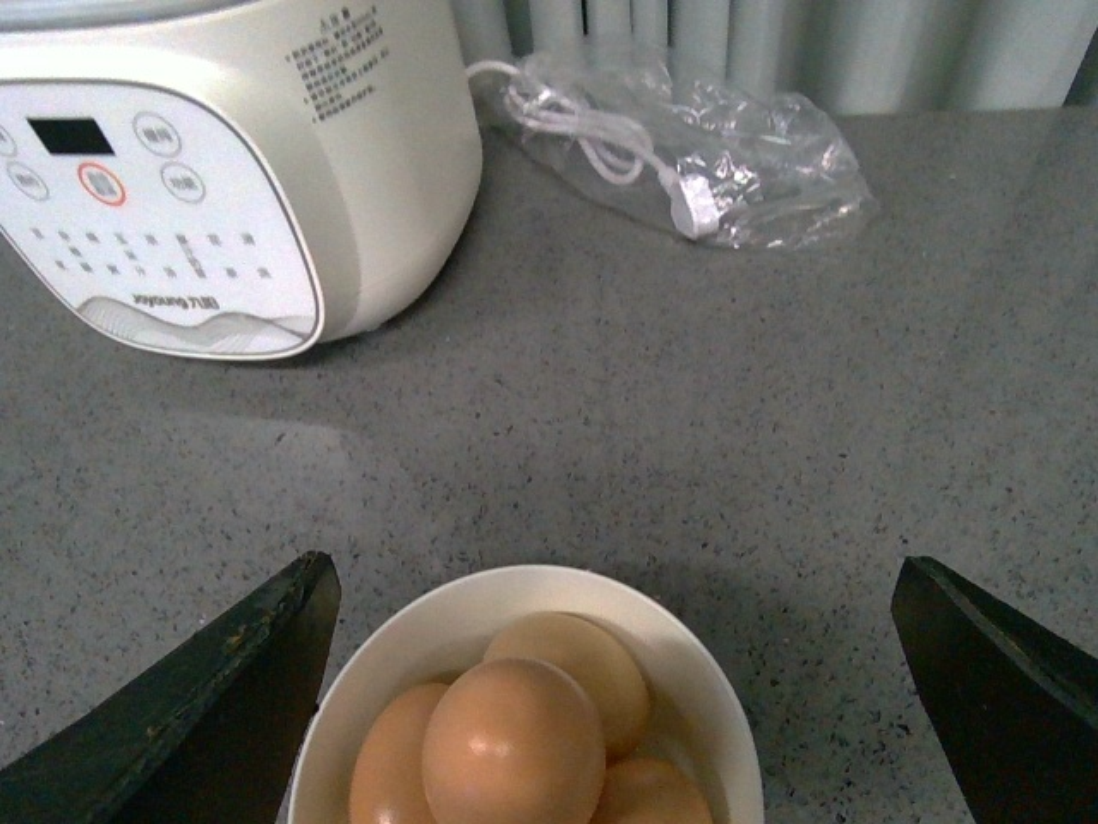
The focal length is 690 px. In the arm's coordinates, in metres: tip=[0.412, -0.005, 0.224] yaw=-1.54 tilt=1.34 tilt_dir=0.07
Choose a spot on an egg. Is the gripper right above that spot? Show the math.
Egg: at (512, 745)
Going straight down, the gripper lands at: (636, 804)
Gap right in the picture ≈ -0.025 m
Gap up in the picture ≈ 0.001 m
Picture right, in the arm's axes = (cos(yaw), sin(yaw)) = (cos(-1.54), sin(-1.54)) = (0.031, -1.000)
Picture up, in the arm's axes = (-sin(yaw), cos(yaw)) = (1.000, 0.031)
Move = gap right * picture right + gap up * picture up = -0.025 * (0.031, -1.000) + 0.001 * (1.000, 0.031) = (0.000, 0.025) m
New position = tip + move = (0.412, -0.005) + (0.000, 0.025) = (0.412, 0.020) m
Distance to move = sqrt(0.000^2 + 0.025^2) = 0.025 m
Lined up (within 0.02 m)? 0.025 >= 0.02, so no
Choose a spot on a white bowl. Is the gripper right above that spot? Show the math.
White bowl: at (440, 634)
Going straight down, the gripper lands at: (636, 804)
Gap right in the picture ≈ -0.056 m
Gap up in the picture ≈ 0.049 m
Picture right, in the arm's axes = (cos(yaw), sin(yaw)) = (cos(-1.54), sin(-1.54)) = (0.031, -1.000)
Picture up, in the arm's axes = (-sin(yaw), cos(yaw)) = (1.000, 0.031)
Move = gap right * picture right + gap up * picture up = -0.056 * (0.031, -1.000) + 0.049 * (1.000, 0.031) = (0.047, 0.058) m
New position = tip + move = (0.412, -0.005) + (0.047, 0.058) = (0.459, 0.053) m
Distance to move = sqrt(0.047^2 + 0.058^2) = 0.075 m
Lined up (within 0.02 m)? 0.075 >= 0.02, so no
